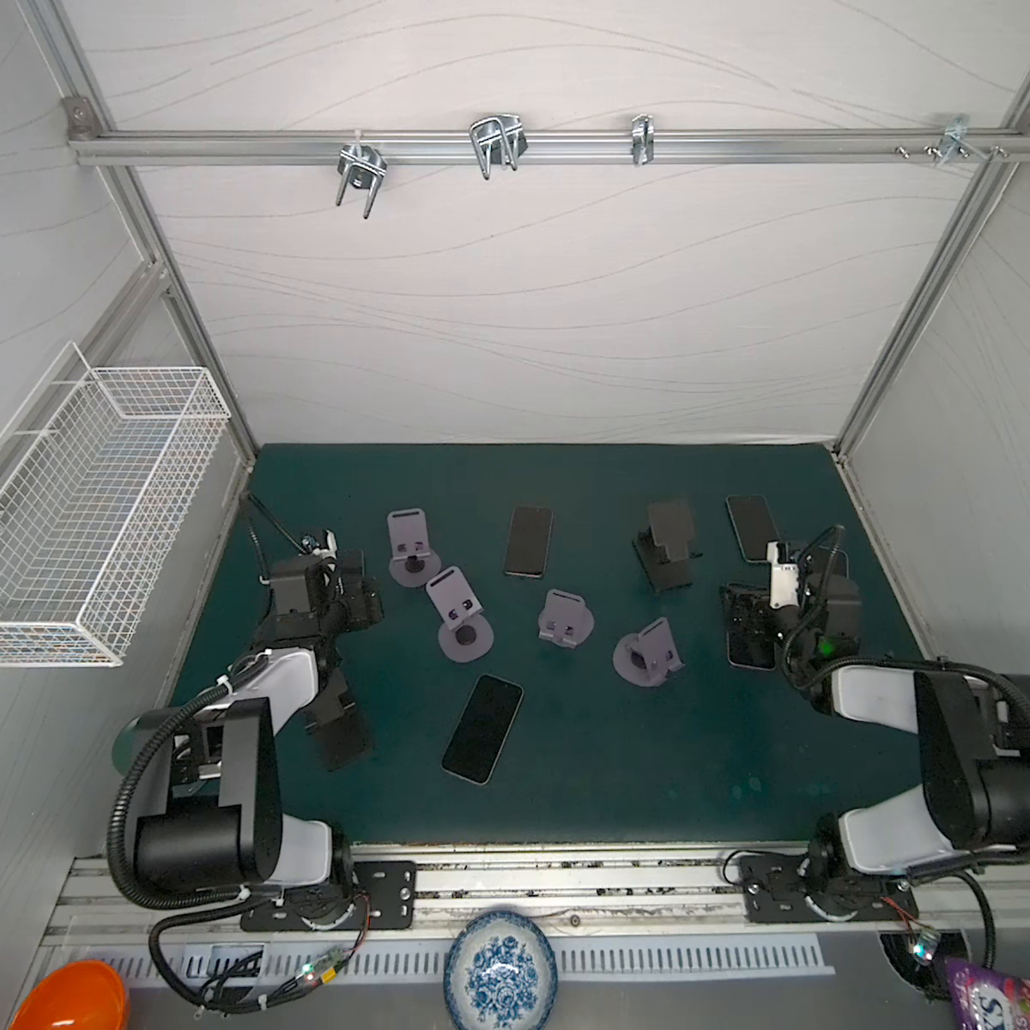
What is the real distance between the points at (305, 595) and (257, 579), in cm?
5.6
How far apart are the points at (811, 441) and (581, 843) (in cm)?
89.6
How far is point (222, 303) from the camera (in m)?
1.023
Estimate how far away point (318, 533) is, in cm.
83.3
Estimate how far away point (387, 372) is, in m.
1.142
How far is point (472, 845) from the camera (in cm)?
79.7
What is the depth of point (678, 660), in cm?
91.9
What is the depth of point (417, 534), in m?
1.000
